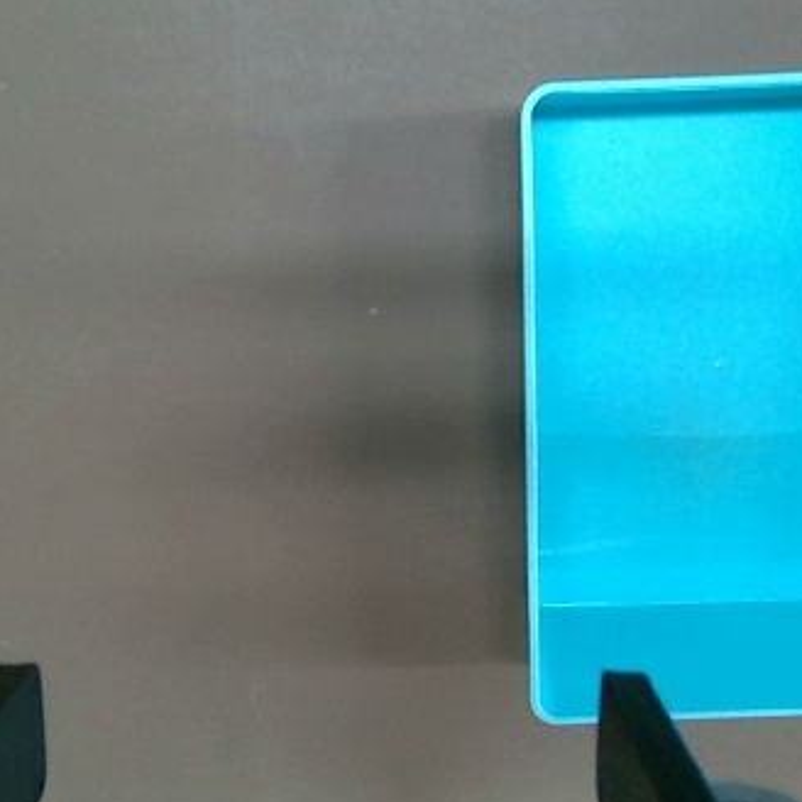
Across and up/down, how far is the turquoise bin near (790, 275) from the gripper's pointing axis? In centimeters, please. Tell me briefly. Shift 23.7 centimetres to the right and 6.0 centimetres up.
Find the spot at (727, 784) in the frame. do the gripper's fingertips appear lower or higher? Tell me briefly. The gripper's fingertips are higher in the frame.
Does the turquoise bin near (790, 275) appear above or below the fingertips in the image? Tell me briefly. The turquoise bin near (790, 275) appears above the fingertips in the image.
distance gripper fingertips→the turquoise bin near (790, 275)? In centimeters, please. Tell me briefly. 44.4 centimetres, roughly.
